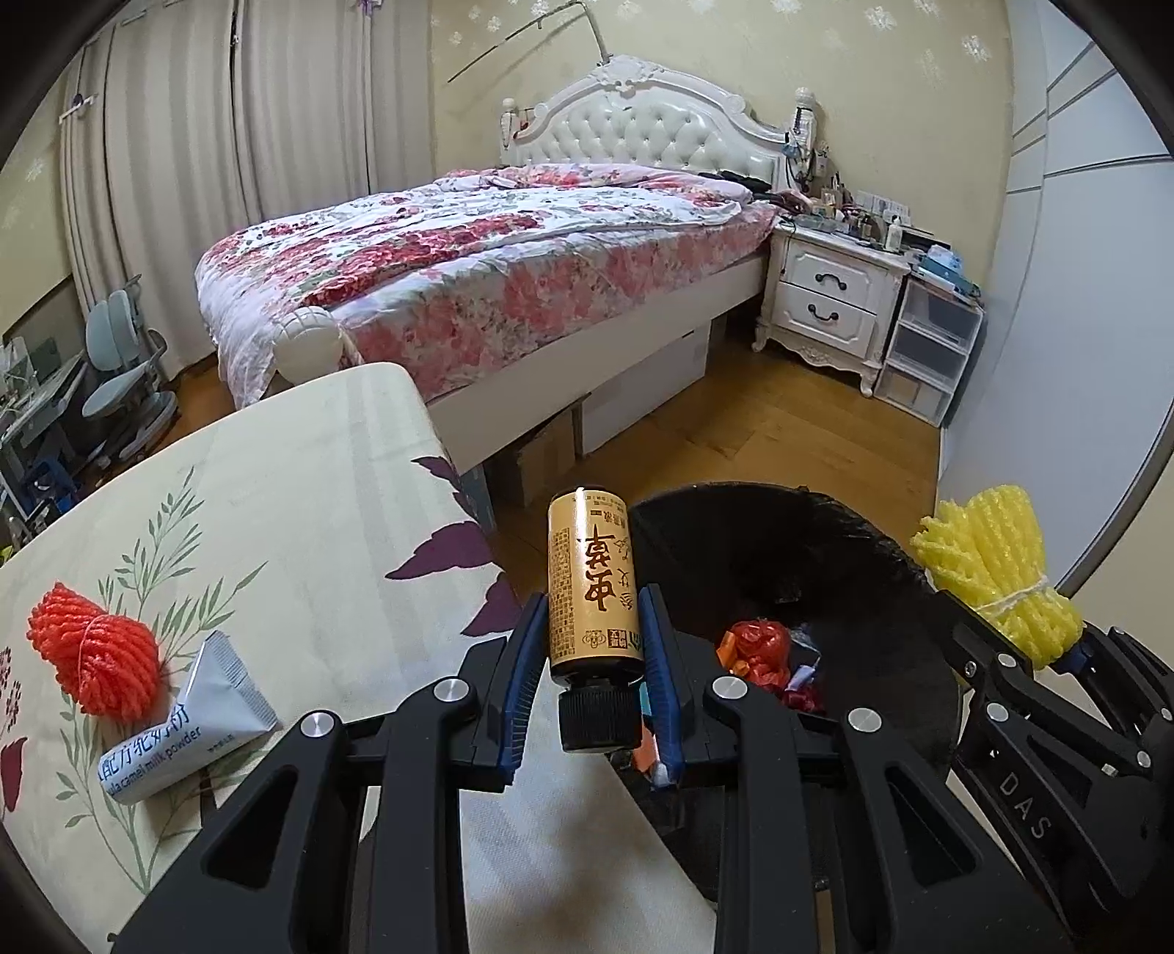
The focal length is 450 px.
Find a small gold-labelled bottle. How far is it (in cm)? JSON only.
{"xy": [596, 650], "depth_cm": 9.9}
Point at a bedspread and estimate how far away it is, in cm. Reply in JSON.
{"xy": [454, 276], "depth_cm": 60.0}
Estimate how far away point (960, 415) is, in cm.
119.7
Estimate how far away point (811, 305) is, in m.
1.451
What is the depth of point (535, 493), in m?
1.093
